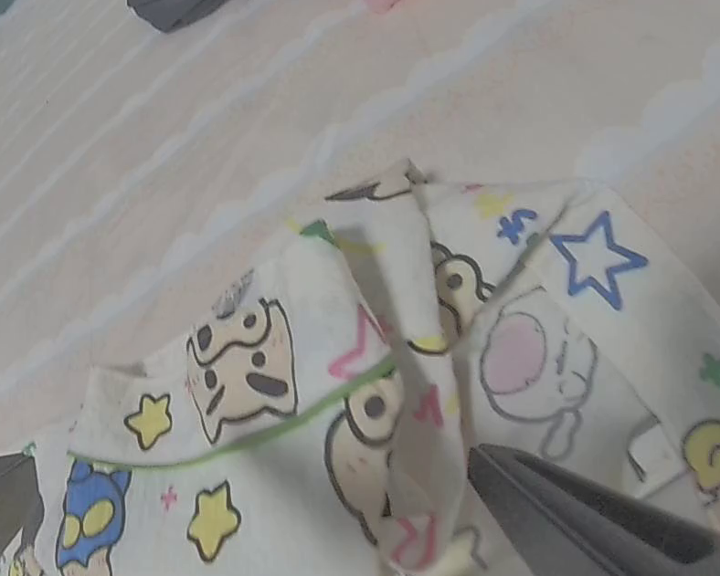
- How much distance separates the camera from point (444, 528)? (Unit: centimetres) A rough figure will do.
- 12 centimetres
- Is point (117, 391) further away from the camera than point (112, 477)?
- Yes
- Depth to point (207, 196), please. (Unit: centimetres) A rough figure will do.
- 22 centimetres
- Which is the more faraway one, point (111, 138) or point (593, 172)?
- Point (111, 138)
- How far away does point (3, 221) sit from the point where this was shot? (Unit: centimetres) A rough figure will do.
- 33 centimetres
